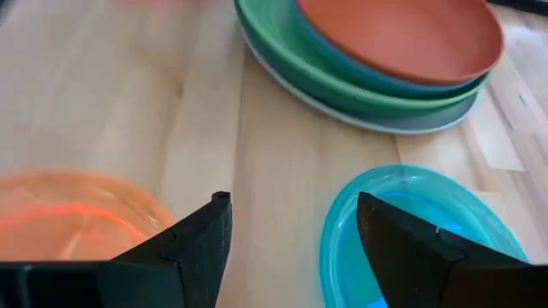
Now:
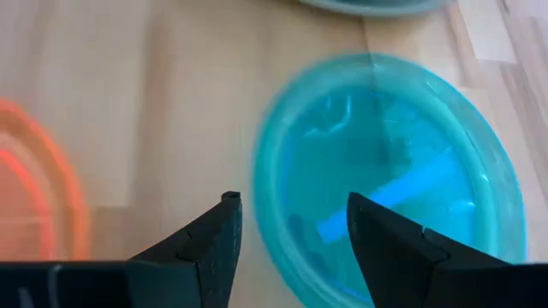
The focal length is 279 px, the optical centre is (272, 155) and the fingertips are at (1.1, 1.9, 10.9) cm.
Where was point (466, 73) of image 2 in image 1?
[482, 179]
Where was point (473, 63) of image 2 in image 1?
[487, 172]
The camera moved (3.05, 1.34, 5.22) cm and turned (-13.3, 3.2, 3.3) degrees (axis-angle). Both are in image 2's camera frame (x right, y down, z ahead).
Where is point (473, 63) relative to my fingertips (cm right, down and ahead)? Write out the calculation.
Match in image 1: (487, 172)
Lens distortion: small
Without the rotation = (487, 172) rotated by (13.3, -3.2, -3.3) degrees = (465, 96)
Shift in y = 96 - 63 = 33 px
Pixels from centre = 96 - 155 = -59 px
Depth = (focal length * move down - pixels from centre * move ahead) / shift = (279 * 1.34 - (-59) * 5.22) / 33 = (373.86 - (-307.98)) / 33 = 681.84 / 33 = 20.7 cm
Right of the camera ≈ 15.1 cm
Down from the camera ≈ -6.9 cm
From the fingertips = (right, down, depth) - fingertips = (15.1, -6.9, 20.7) - (1.1, 1.9, 10.9) = (14.0, -8.8, 9.8) cm
Between the fingers? no
